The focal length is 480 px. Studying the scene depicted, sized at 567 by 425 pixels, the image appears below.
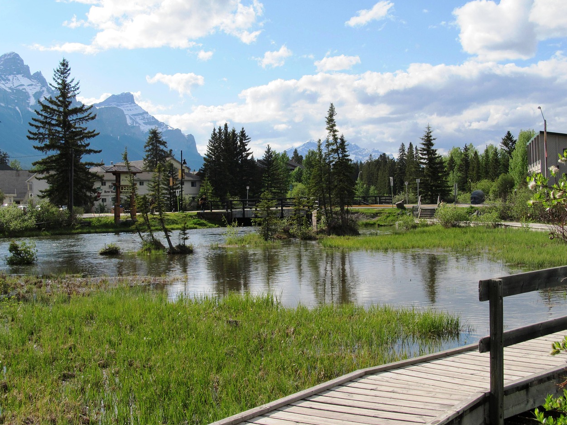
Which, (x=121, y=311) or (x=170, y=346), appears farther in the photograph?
(x=121, y=311)

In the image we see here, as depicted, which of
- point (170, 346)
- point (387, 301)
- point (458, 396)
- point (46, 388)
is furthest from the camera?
point (387, 301)

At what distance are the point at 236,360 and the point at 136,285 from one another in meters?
9.36

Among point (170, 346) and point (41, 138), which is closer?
point (170, 346)

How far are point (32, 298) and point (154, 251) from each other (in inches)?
578

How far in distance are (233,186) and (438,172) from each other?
3221cm

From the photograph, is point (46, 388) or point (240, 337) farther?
point (240, 337)

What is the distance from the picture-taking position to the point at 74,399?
19.5ft

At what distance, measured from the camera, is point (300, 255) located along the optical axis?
2530 cm

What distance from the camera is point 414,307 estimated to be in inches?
474

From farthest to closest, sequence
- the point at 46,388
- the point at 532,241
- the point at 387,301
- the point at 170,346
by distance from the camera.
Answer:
the point at 532,241 → the point at 387,301 → the point at 170,346 → the point at 46,388

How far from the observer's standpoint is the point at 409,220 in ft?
129

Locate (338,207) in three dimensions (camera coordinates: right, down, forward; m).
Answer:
(4.52, -0.42, 39.01)

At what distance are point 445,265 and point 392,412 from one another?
15.8 meters

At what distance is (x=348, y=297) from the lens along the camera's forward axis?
1382 cm

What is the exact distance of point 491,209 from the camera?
124 ft

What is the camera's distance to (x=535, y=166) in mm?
60960

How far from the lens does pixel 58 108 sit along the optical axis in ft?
188

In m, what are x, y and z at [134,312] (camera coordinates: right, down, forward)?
(-3.19, 2.14, 10.21)

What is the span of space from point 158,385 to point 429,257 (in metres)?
18.4

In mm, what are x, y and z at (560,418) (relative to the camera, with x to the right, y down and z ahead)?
(1994, 1480, 3439)

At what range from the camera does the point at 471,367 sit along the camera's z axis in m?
6.19

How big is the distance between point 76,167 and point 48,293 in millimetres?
44854
